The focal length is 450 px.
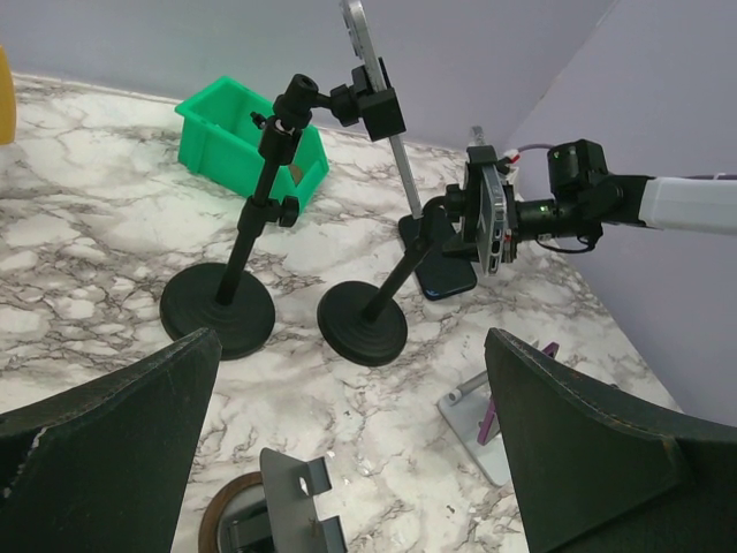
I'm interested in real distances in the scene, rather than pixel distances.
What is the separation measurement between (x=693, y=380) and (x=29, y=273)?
918 mm

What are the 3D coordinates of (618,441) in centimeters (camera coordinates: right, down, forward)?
(3.9, 2.5, 7.1)

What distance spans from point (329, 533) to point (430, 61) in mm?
732

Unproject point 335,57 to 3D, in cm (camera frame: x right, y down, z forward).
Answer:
(-5.7, -35.0, 69.9)

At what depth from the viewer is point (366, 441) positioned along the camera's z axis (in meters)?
0.446

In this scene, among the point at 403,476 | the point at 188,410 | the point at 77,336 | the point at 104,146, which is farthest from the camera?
the point at 104,146

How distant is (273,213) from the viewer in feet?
1.229

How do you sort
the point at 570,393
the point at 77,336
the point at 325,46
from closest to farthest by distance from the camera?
the point at 570,393 < the point at 77,336 < the point at 325,46

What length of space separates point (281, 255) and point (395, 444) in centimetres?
25.6

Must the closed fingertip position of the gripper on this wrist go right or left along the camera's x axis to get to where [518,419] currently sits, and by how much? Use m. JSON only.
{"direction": "right", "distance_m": 0.045}

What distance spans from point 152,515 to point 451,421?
0.433 meters

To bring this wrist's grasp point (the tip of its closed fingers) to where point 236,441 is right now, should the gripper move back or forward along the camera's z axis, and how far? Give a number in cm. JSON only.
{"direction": "forward", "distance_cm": 24.1}

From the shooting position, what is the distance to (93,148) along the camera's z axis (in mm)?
525

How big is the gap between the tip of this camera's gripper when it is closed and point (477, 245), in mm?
283

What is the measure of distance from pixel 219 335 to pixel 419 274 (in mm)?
301

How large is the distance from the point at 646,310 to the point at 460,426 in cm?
49.7

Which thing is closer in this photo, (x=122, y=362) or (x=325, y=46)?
(x=122, y=362)

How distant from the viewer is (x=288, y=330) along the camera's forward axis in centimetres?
48.8

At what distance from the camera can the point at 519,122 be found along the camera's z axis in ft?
3.254

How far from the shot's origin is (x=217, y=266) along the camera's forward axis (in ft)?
1.566

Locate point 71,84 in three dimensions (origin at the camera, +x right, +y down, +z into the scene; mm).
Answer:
(-387, -254, 575)

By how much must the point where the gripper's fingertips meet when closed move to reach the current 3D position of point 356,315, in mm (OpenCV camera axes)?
(-12, 19, 371)

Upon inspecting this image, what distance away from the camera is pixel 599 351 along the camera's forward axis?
0.727 meters

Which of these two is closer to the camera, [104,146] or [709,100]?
[104,146]

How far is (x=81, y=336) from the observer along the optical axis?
1.269 ft

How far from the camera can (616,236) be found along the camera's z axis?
0.831 m
